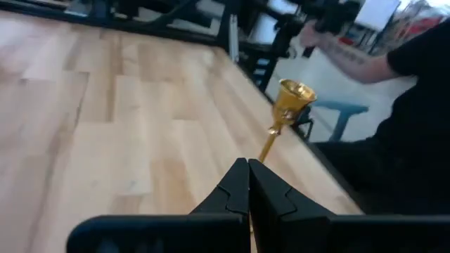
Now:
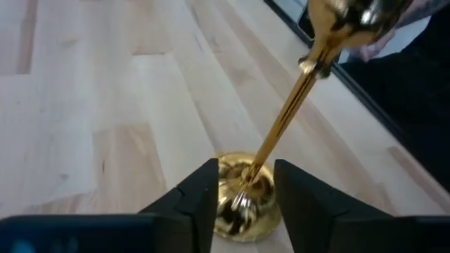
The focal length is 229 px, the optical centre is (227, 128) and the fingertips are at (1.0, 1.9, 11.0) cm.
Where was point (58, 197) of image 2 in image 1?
[132, 191]
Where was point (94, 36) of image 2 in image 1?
[150, 103]
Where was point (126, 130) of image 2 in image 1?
[169, 163]
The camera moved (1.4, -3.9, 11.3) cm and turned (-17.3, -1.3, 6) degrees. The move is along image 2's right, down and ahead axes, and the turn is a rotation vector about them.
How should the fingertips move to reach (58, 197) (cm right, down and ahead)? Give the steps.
Match in image 1: (132, 191)
Lens distortion: small
With the camera's turn undone = (132, 191) rotated by (17.3, 1.3, -6) degrees = (145, 129)
Disparity in x = 145 - 58 = 87 px
Pixels from centre = 145 - 227 = -82 px
Depth = (focal length * move right - pixels from centre * move ahead) / disparity = (229 * 1.4 - (-82) * 11.3) / 87 = (320.6 - (-926.6)) / 87 = 1247.2 / 87 = 14.3 cm
Right of the camera ~ -10.7 cm
Down from the camera ~ 4.4 cm
From the fingertips = (right, down, depth) - fingertips = (-10.7, 4.4, 14.3) - (1.0, 1.9, 11.0) = (-11.7, 2.5, 3.3) cm
Between the fingers? no
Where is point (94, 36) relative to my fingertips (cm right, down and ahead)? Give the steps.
Match in image 1: (150, 103)
Lens distortion: small
With the camera's turn undone = (150, 103) rotated by (17.3, 1.3, -6) degrees = (144, 38)
Disparity in x = 144 - 94 = 50 px
Pixels from centre = 144 - 227 = -83 px
Depth = (focal length * move right - pixels from centre * move ahead) / disparity = (229 * 1.4 - (-83) * 11.3) / 50 = (320.6 - (-937.9)) / 50 = 1258.5 / 50 = 25.2 cm
Right of the camera ~ -14.8 cm
Down from the camera ~ -10.4 cm
From the fingertips = (right, down, depth) - fingertips = (-14.8, -10.4, 25.2) - (1.0, 1.9, 11.0) = (-15.8, -12.3, 14.2) cm
Between the fingers? no
